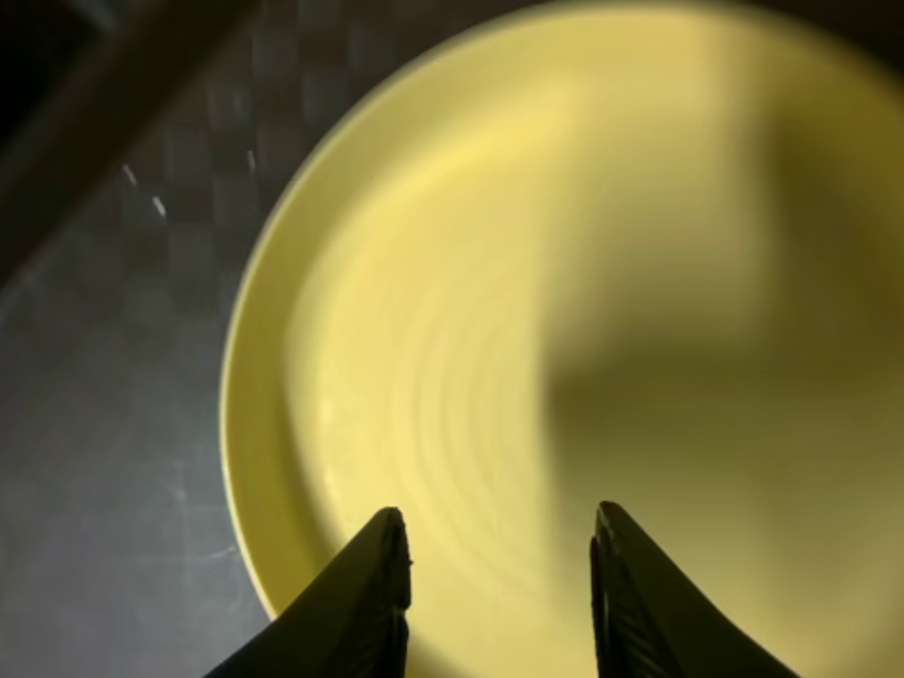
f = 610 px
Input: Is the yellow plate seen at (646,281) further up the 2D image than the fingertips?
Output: Yes
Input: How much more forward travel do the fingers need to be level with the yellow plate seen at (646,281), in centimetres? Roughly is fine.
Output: 8 centimetres
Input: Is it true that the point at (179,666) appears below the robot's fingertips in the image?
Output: Yes
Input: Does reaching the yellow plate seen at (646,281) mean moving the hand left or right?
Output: Right
